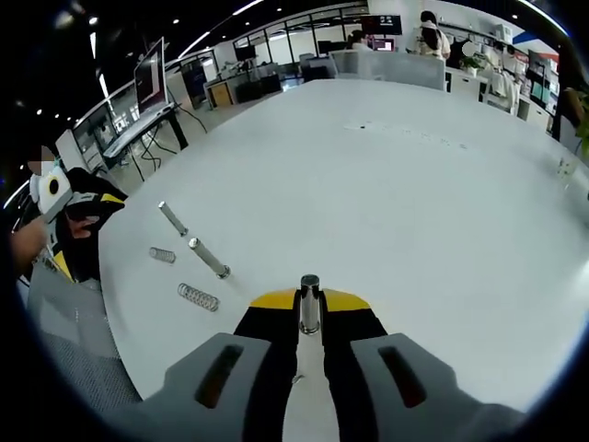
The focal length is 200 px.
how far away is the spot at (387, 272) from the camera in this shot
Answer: 16.2 cm.
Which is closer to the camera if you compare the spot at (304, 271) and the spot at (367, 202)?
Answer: The spot at (304, 271).
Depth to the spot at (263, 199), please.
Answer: 27.2 cm.
